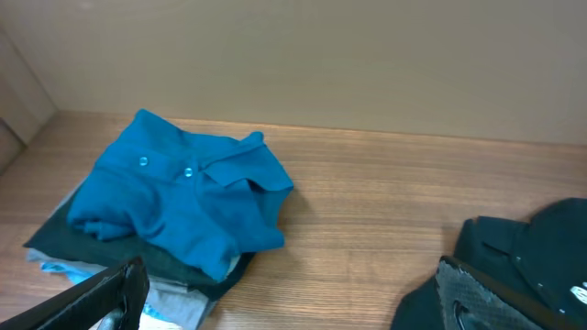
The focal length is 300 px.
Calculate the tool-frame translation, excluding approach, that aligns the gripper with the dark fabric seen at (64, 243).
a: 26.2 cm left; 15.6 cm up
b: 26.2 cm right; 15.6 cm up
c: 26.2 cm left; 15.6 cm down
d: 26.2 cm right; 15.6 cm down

c: 26.2 cm left; 15.6 cm down

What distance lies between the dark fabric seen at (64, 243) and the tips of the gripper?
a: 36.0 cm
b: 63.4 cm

a: 36.0 cm

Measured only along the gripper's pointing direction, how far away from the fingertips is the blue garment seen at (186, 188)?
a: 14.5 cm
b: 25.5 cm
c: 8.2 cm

b: 25.5 cm

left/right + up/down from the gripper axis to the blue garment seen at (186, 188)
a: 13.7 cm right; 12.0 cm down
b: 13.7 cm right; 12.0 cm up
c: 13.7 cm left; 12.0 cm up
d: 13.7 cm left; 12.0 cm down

d: 13.7 cm left; 12.0 cm down

